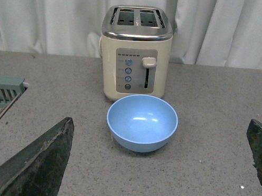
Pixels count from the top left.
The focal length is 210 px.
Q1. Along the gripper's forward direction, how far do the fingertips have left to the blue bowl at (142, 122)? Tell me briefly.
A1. 0.282 metres in the pointing direction.

